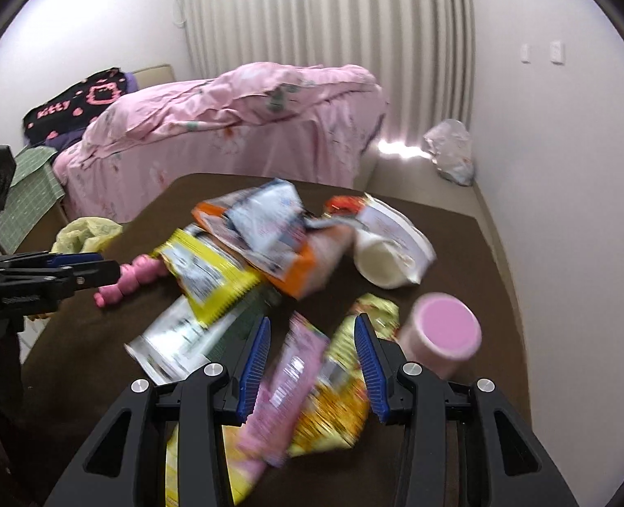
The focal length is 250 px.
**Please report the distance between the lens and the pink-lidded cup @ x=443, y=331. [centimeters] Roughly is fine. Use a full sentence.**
Seen from the camera, the pink-lidded cup @ x=443, y=331 lies at a depth of 14 cm.

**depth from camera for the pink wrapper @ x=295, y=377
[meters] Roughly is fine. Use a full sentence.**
From where the picture was taken, the pink wrapper @ x=295, y=377 is about 0.15 m away.

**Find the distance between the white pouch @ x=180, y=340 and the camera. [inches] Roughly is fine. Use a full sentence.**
The z-distance from the camera to the white pouch @ x=180, y=340 is 6 in.

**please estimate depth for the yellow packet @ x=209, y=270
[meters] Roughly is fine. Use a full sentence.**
From the viewpoint of this photo, the yellow packet @ x=209, y=270 is 0.19 m away.

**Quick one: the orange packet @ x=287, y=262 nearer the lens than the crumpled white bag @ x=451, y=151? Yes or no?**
yes

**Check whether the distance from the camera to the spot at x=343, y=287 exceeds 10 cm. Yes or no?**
yes

